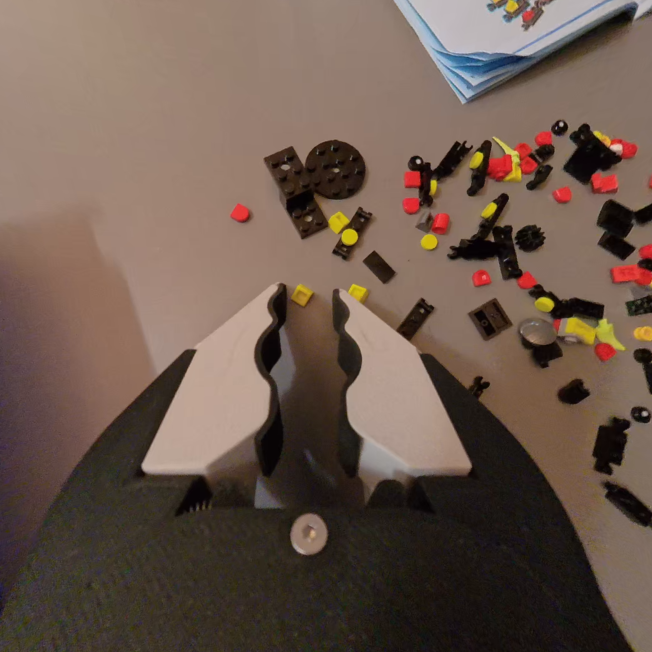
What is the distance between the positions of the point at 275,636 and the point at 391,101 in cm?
21.7

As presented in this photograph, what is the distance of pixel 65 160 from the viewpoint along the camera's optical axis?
0.492ft

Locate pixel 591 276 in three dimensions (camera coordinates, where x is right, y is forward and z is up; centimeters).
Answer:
(14.2, 17.2, 2.7)

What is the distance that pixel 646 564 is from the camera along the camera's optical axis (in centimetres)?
15.3

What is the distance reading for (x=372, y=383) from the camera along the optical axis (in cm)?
8.5

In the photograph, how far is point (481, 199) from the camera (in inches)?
6.75

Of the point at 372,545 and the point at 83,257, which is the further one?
the point at 83,257

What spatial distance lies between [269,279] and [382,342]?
0.076m

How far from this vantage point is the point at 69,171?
0.150 m

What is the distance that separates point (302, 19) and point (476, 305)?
7.42 inches

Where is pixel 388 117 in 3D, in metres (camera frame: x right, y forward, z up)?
(0.034, 0.173, 0.116)

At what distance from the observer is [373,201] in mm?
165

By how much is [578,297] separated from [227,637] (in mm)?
203

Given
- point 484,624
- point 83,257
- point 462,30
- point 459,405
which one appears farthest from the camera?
point 462,30

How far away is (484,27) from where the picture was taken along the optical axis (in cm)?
17.2

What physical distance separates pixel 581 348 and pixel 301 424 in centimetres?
14.9

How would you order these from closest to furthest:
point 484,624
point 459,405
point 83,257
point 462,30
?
point 484,624 < point 459,405 < point 83,257 < point 462,30

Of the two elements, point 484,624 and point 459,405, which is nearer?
point 484,624

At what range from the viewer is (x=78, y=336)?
0.140m

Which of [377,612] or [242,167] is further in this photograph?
[242,167]

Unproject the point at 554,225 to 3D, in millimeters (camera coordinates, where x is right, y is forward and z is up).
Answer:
(124, 174, 55)

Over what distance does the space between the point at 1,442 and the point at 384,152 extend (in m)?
0.230

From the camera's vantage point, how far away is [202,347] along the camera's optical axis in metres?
0.095
